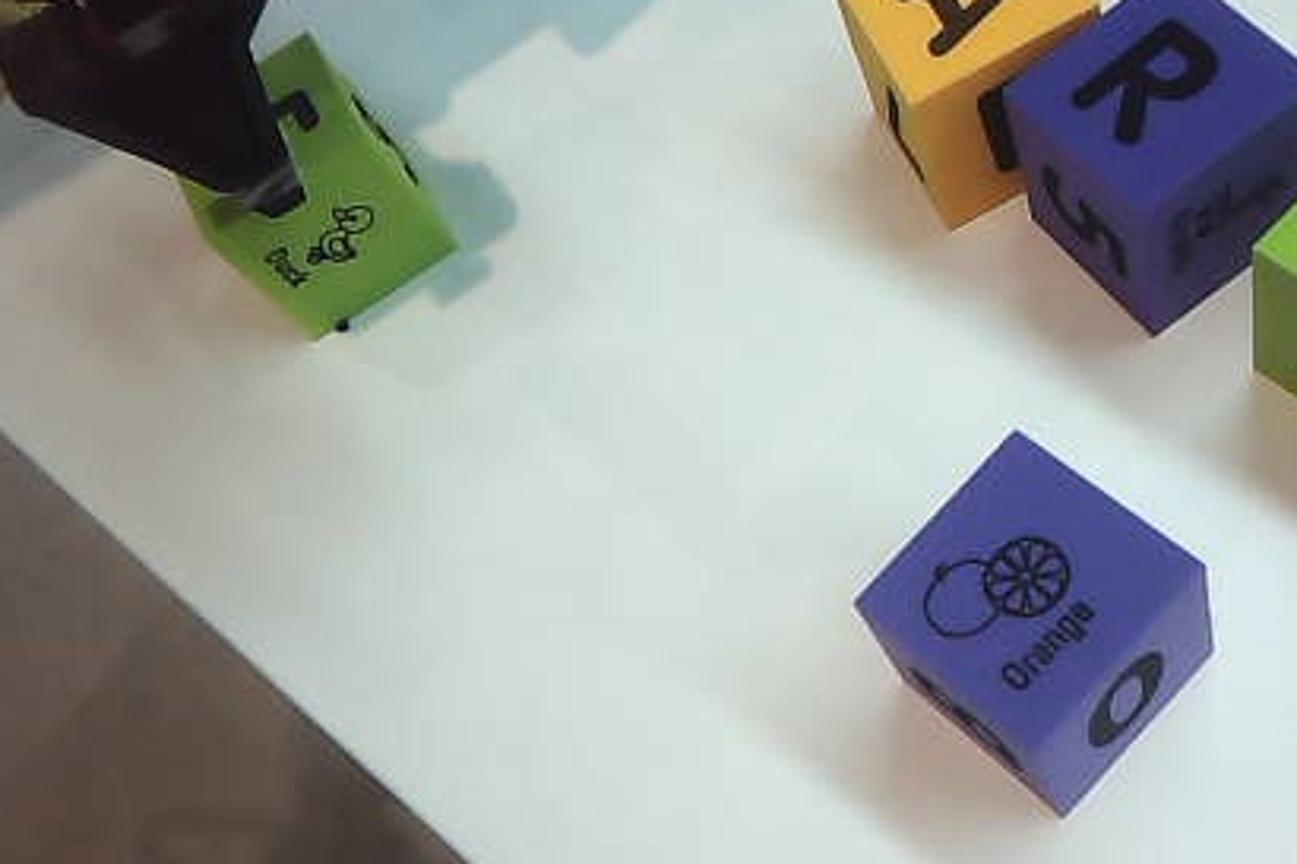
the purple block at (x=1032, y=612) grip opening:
0.067 m
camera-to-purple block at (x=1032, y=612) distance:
0.291 m
